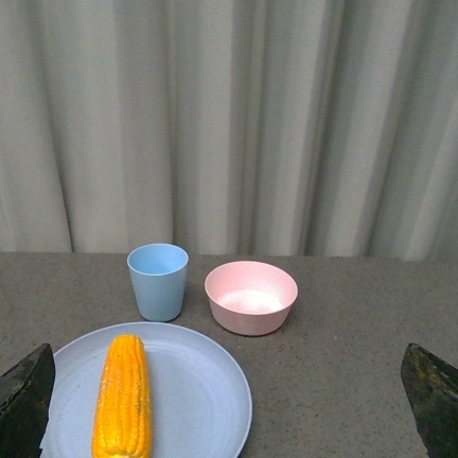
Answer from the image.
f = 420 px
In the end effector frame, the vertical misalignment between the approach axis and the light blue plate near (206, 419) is 27 centimetres down.
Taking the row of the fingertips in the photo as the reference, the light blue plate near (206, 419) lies below it.
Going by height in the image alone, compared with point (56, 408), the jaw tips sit higher.
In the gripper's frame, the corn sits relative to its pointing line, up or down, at 23 centimetres down.
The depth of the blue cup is 51 centimetres.
